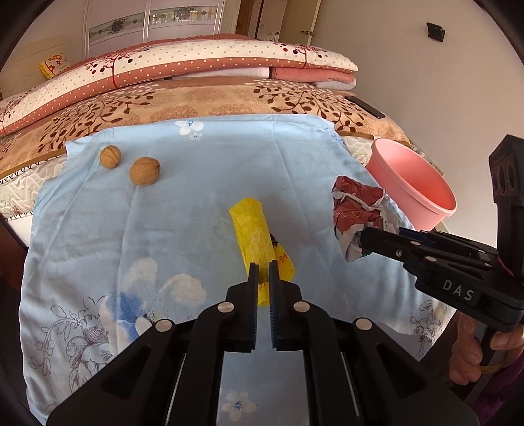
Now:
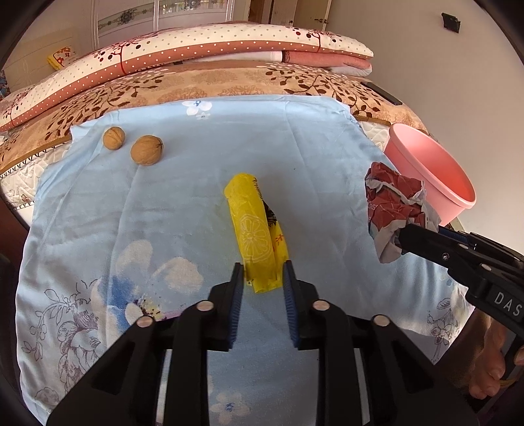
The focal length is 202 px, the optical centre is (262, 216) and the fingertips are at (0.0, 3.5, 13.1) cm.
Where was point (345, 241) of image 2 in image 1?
[331, 254]
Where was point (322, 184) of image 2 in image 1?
[309, 203]
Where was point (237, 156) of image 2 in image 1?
[230, 178]
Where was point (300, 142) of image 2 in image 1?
[287, 163]
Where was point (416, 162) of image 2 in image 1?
[395, 175]
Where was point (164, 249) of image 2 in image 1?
[168, 267]
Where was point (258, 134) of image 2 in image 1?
[248, 156]
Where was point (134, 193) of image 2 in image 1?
[135, 213]
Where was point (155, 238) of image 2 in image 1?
[159, 256]
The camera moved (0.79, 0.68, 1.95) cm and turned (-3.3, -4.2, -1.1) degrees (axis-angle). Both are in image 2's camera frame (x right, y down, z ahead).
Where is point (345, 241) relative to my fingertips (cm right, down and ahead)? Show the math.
Same point in image 1: (331, 254)
Lens distortion: small
With the camera's turn undone = (331, 254) rotated by (3.3, 4.2, 1.1) degrees = (347, 244)
Parallax in y = 244 − 241 = 3 px, too small to triangulate
Depth by eye ≈ 17.2 cm
Right of the camera ≈ 7.6 cm
Down from the camera ≈ 2.3 cm
From the fingertips = (right, down, depth) − fingertips = (7.6, 2.3, 17.2) − (0.0, 3.5, 13.1) = (7.6, -1.2, 4.1) cm
Between the fingers? no
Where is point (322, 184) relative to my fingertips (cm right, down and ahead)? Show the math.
Same point in image 1: (309, 203)
Lens distortion: small
With the camera's turn undone = (309, 203) rotated by (3.3, 4.2, 1.1) degrees = (326, 192)
Parallax in y = 192 − 184 = 8 px, too small to triangulate
Depth by eye ≈ 21.4 cm
Right of the camera ≈ 6.6 cm
Down from the camera ≈ -3.5 cm
From the fingertips = (right, down, depth) − fingertips = (6.6, -3.5, 21.4) − (0.0, 3.5, 13.1) = (6.6, -7.0, 8.3) cm
Between the fingers? no
